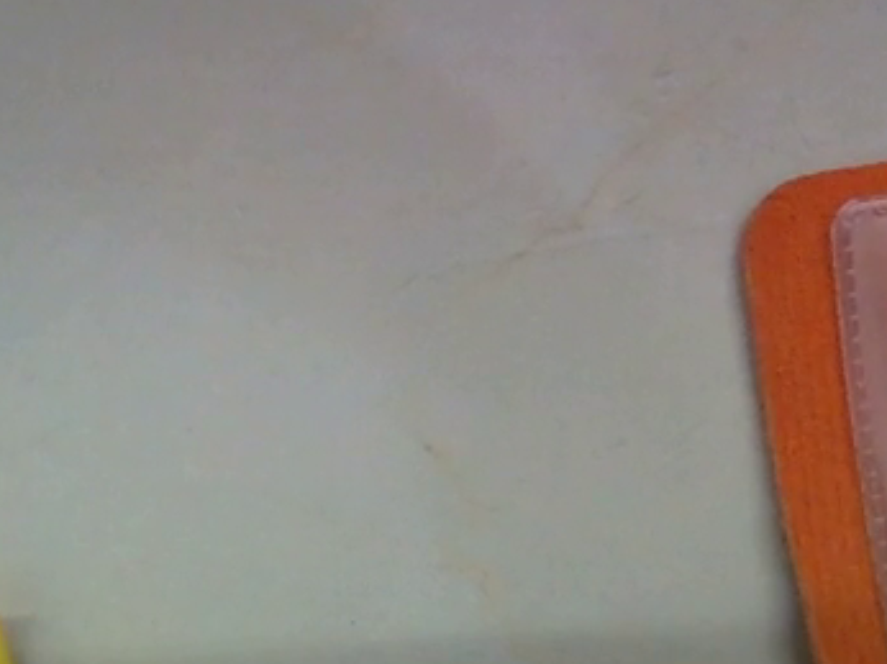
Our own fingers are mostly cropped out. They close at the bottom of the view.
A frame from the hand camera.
the orange cover at (793, 337) depth value - 96 millimeters.
EE vertical move in image to aim at the orange cover at (793, 337) - Up.
hand lateral shift for the orange cover at (793, 337) - Right: 27 millimeters.
